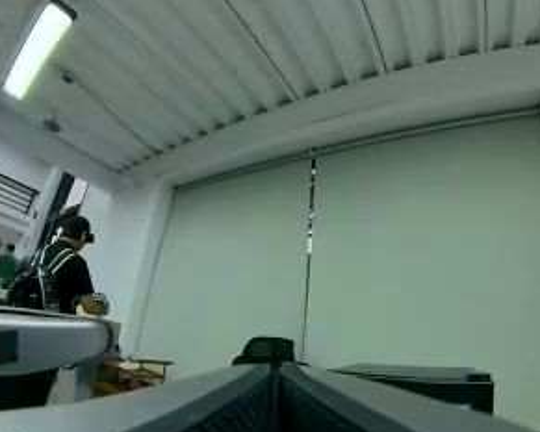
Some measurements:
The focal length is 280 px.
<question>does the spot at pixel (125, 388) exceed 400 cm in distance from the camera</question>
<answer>no</answer>
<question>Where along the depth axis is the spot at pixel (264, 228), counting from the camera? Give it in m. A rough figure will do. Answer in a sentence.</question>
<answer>The range from the camera to the spot at pixel (264, 228) is 2.29 m.</answer>
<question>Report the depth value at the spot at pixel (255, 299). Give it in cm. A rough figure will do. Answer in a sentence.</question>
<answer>From the viewpoint of this photo, the spot at pixel (255, 299) is 206 cm away.</answer>
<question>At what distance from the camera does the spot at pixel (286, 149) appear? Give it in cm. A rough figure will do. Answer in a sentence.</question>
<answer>Measured from the camera, the spot at pixel (286, 149) is 237 cm away.</answer>
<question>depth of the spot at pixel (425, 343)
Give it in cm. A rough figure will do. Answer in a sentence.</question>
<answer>Measured from the camera, the spot at pixel (425, 343) is 134 cm away.</answer>
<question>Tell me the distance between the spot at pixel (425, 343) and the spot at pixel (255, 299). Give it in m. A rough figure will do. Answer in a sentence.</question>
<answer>Measured point to point, the spot at pixel (425, 343) and the spot at pixel (255, 299) are 1.22 m apart.</answer>
